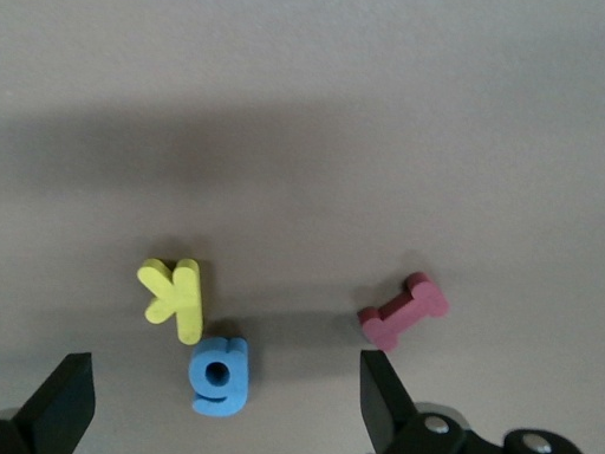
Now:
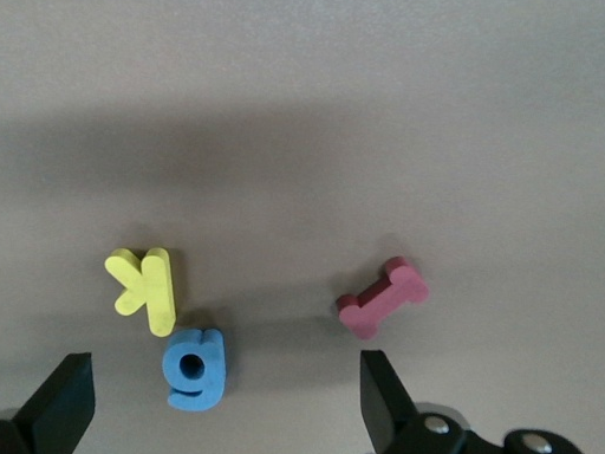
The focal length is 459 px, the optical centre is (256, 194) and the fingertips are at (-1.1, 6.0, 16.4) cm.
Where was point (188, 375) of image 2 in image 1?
[213, 382]
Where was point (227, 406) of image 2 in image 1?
[249, 411]
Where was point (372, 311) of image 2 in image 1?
[394, 324]
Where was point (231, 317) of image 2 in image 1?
[255, 326]
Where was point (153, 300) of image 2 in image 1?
[182, 310]
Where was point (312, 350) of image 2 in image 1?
[334, 360]
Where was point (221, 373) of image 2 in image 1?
[245, 380]
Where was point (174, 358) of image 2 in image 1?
[200, 366]
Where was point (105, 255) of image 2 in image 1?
[135, 263]
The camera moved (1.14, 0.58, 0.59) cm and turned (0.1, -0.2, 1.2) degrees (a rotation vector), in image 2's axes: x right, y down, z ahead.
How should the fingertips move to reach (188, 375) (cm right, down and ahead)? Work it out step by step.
Match in image 1: (213, 382)
Lens distortion: small
With the camera's turn undone = (213, 382) rotated by (-0.1, 0.2, -1.2) degrees = (219, 384)
Disparity in x = 219 − 188 = 31 px
Pixels from centre = 219 − 256 = -37 px
Depth = (focal length × move right − pixels from centre × move ahead) ÷ disparity = (459 × 1.14 − (-37) × 0.59) ÷ 31 = (523.26 − (-21.83)) ÷ 31 = 545.09 ÷ 31 = 17.6 cm
Right of the camera = (x − centre x) × depth ÷ focal length = (188 − 256) × 17.6 ÷ 459 = -2.6 cm
Down from the camera = (y − centre y) × depth ÷ focal length = (375 − 194) × 17.6 ÷ 459 = 6.9 cm
From the fingertips = (right, down, depth) − fingertips = (-2.6, 6.9, 17.6) − (-1.1, 6.0, 16.4) = (-1.5, 0.9, 1.2) cm
Would the fingertips close on that exact spot? maybe
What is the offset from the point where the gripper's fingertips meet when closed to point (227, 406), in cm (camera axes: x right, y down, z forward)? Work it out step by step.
Match in image 1: (249, 411)
Lens distortion: small
With the camera's turn undone = (249, 411) rotated by (-0.1, 0.2, -1.2) degrees = (255, 412)
Disparity in x = 255 − 227 = 28 px
Pixels from centre = 255 − 256 = -1 px
Depth = (focal length × move right − pixels from centre × move ahead) ÷ disparity = (459 × 1.14 − (-1) × 0.59) ÷ 28 = (523.26 − (-0.59)) ÷ 28 = 523.85 ÷ 28 = 18.7 cm
Right of the camera = (x − centre x) × depth ÷ focal length = (227 − 256) × 18.7 ÷ 459 = -1.2 cm
Down from the camera = (y − centre y) × depth ÷ focal length = (406 − 194) × 18.7 ÷ 459 = 8.6 cm
From the fingertips = (right, down, depth) − fingertips = (-1.2, 8.6, 18.7) − (-1.1, 6.0, 16.4) = (-0.1, 2.6, 2.3) cm
Would the fingertips close on that exact spot? no
